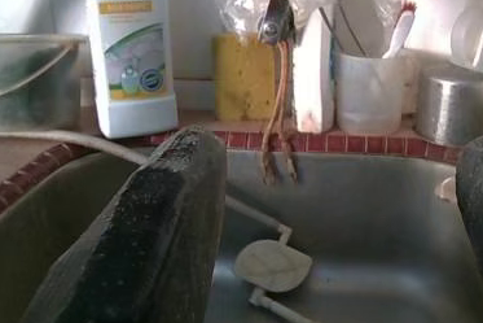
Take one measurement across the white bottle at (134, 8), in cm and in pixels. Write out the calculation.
Physical span ≈ 7.0 cm
Opposite edges: (88, 14), (166, 5)
Span in the image = √((166 − 88)² + (14 − 5)²) = 79 px
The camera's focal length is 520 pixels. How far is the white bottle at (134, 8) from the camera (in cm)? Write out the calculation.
Depth = focal length × physical span ÷ span in the image = 520 × 7.0 ÷ 79 = 46.1 cm
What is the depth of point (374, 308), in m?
0.518
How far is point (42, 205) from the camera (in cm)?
44.7
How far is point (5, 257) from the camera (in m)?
0.397
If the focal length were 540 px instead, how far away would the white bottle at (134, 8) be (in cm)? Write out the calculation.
Depth = focal length × physical span ÷ span in the image = 540 × 7.0 ÷ 79 = 47.8 cm
